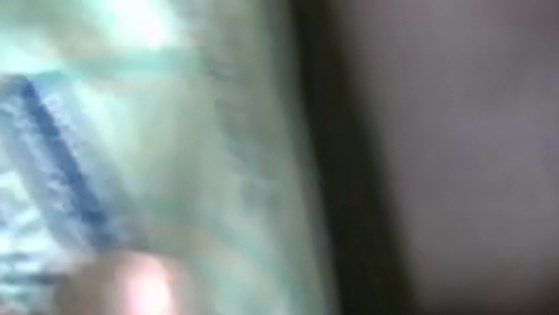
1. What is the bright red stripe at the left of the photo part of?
The stripe at the left is dark blue, not red, and it seems to be on a pale green, shiny surface.
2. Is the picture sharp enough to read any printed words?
No, it's too blurry.
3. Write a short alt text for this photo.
Blurry close-up of a shiny pale green surface with a blue stripe, beside a dark band and a greyish area.
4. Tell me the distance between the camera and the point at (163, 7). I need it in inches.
~2.8 in
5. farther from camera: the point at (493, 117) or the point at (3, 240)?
the point at (493, 117)
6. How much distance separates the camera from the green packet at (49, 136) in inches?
~2.7 in
